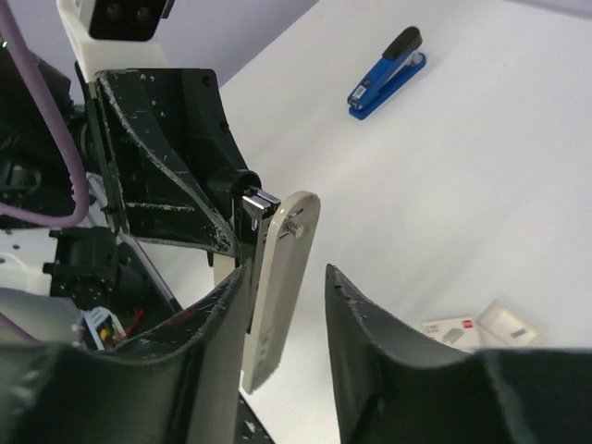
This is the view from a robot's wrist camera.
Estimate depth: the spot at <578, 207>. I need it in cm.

Maybe 40.4 centimetres.

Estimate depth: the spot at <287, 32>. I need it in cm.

Maybe 73.1 centimetres.

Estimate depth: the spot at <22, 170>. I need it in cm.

Maybe 27.9 centimetres.

